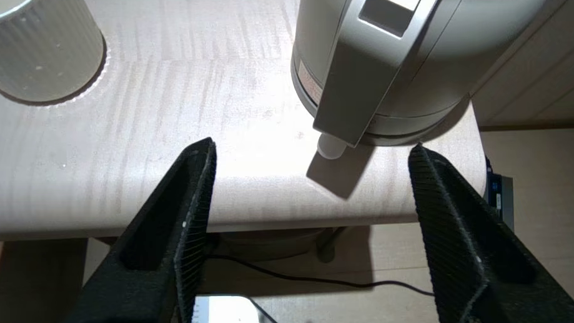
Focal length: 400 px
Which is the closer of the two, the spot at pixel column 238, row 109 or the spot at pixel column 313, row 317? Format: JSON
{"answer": "spot at pixel column 238, row 109"}
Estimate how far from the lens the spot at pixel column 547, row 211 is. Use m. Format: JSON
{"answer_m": 1.143}
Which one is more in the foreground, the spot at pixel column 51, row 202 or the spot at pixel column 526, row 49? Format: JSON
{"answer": "spot at pixel column 51, row 202"}
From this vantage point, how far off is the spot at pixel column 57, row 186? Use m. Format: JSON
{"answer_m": 0.322}
